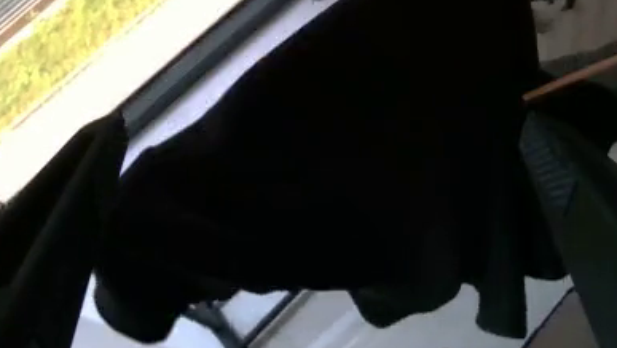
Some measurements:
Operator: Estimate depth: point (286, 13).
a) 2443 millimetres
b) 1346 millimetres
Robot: b
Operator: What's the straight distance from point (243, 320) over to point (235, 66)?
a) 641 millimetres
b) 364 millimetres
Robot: a
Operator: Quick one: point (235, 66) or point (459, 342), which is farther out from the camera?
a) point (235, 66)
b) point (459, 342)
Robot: a
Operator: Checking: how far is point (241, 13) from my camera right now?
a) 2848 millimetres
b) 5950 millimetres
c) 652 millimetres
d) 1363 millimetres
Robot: d
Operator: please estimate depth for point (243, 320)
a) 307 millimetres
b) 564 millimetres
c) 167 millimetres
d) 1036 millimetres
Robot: d
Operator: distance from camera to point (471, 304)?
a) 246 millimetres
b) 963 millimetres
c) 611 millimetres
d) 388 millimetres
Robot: b
